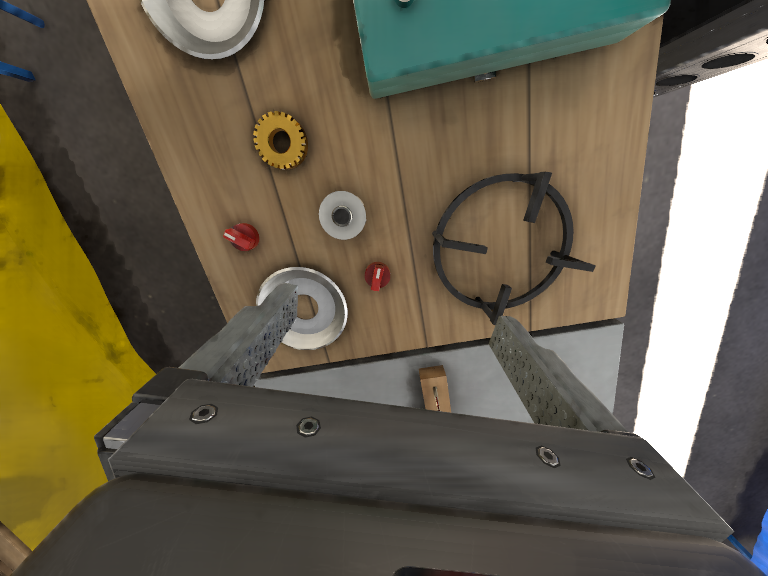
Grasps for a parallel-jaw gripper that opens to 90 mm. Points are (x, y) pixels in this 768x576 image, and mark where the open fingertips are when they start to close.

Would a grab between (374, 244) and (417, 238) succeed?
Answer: No

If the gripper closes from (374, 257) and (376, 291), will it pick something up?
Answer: Yes

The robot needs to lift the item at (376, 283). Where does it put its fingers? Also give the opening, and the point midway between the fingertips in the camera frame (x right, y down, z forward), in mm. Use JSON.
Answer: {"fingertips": [[358, 272], [396, 276]], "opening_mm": 54, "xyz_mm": [-9, -19, 380]}

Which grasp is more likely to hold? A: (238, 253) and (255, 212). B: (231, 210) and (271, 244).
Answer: A

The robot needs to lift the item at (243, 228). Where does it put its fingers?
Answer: [[228, 224], [263, 244]]

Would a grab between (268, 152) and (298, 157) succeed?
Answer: No

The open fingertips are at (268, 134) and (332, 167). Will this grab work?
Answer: No

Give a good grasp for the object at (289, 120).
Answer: [[275, 175], [292, 106]]

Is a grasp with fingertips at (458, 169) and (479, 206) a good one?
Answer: Yes

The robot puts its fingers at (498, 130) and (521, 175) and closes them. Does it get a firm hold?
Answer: No

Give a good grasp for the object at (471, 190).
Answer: [[450, 174], [474, 210]]

